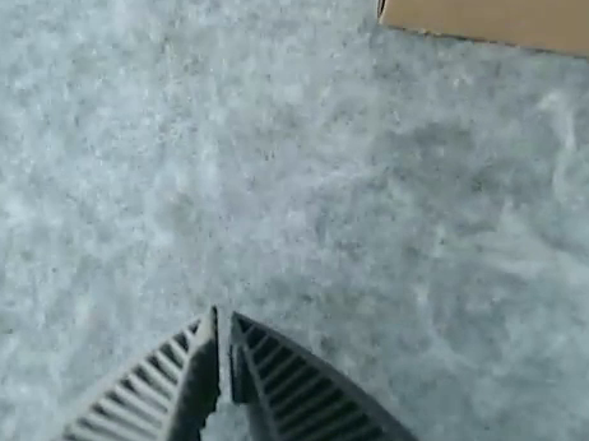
How much farther from the viewer is the box located at column 536, row 5 than the surface at column 319, row 416? (Unit: centimeters) 6.9
What distance separates the box located at column 536, row 5 from the surface at column 250, row 125? (Unit: centimeters) 8.6
Please give distance of the surface at column 166, row 249 from the surface at column 513, row 292. (Unit: centimeters) 9.5
How far does the surface at column 166, row 249 lie from the point of view of this shot? (Unit: centimeters) 16.0
For this image, determine the depth of the surface at column 513, row 292. (Unit: centimeters) 15.4
